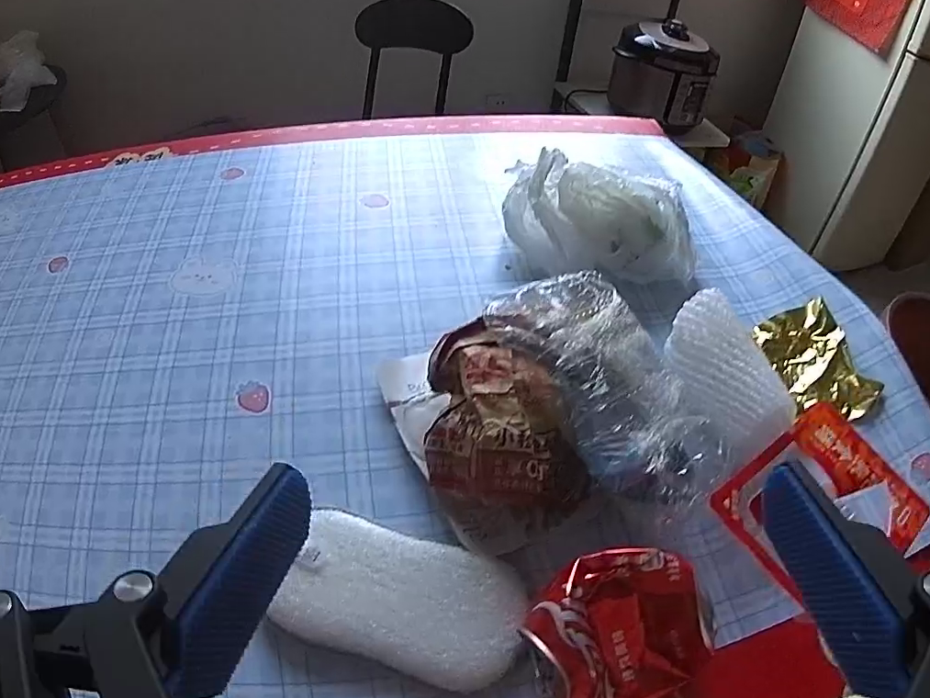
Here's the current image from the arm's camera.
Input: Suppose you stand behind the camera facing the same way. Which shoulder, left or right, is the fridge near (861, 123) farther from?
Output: Left.
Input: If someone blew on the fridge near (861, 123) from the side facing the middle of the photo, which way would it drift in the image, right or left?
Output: Right.
